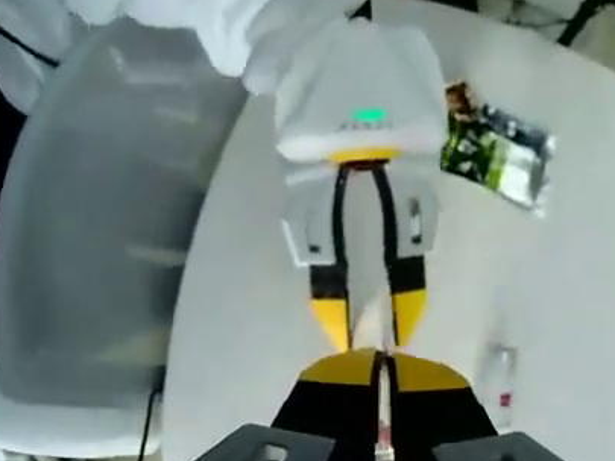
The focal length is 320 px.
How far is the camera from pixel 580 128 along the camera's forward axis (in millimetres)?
309

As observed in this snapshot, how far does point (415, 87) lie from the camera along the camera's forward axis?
9.6cm

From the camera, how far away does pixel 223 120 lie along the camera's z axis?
1.240 ft

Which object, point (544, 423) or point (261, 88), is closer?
point (261, 88)

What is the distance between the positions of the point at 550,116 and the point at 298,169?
37.6 cm

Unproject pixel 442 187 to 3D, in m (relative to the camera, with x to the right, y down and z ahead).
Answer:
(0.141, -0.045, 0.314)

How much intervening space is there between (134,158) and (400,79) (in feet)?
0.918

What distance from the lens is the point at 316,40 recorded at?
0.098 metres

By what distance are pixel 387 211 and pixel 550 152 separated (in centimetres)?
29.4

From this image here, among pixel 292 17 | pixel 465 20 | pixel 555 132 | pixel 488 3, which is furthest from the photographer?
pixel 488 3

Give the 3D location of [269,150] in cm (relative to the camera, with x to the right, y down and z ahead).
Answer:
(-4.4, -8.7, 35.0)

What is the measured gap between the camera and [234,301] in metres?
0.317

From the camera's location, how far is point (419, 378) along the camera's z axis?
0.091m

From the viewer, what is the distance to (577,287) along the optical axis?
0.875 ft

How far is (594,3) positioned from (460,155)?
1.829ft

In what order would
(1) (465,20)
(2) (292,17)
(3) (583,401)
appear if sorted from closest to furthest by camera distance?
(2) (292,17), (3) (583,401), (1) (465,20)

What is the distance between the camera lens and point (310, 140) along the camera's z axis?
10.6 cm

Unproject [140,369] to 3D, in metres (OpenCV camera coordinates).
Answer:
(-0.191, 0.151, 0.296)

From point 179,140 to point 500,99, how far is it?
39.7 cm

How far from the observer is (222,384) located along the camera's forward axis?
29.9 centimetres

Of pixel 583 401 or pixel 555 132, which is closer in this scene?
pixel 583 401

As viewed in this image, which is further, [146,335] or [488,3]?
[488,3]

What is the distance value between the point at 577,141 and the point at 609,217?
0.377 ft
